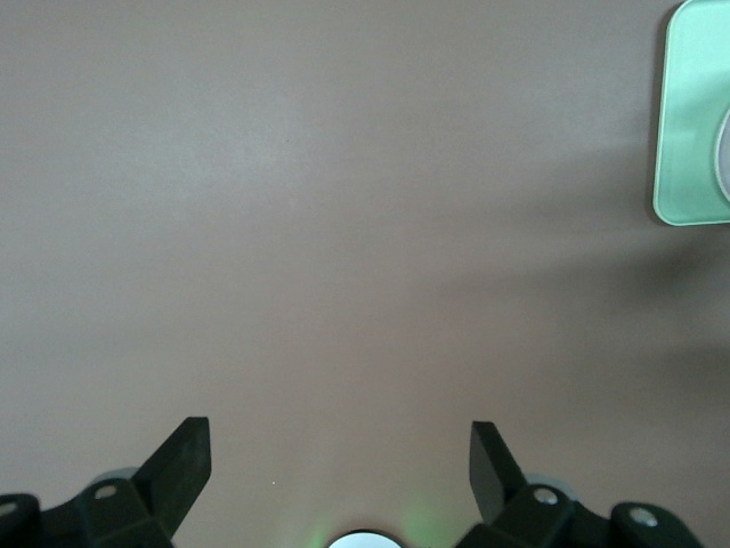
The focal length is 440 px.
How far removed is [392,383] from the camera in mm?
640

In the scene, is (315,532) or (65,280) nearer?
(65,280)

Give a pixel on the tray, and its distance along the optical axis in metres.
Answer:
[690, 127], 0.546 metres

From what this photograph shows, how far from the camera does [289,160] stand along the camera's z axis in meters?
0.574

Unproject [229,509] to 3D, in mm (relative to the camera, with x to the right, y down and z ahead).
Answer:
(-222, 368, 701)

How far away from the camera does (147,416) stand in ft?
2.189

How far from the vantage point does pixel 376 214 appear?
0.586 m

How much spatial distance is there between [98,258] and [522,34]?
0.629 meters

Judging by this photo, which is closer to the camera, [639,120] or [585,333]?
[639,120]

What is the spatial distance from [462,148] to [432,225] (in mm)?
104

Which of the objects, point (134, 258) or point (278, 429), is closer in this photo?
point (134, 258)

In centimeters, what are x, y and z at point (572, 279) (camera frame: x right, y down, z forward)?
(27.5, 0.0, 59.6)

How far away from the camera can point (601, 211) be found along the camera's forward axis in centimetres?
57.5

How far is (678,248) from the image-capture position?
58.2 centimetres

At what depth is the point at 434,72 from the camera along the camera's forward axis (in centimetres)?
54.4

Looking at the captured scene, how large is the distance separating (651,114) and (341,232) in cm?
41.8

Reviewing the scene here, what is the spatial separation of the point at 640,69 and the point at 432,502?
66.5cm

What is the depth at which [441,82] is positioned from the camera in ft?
1.793
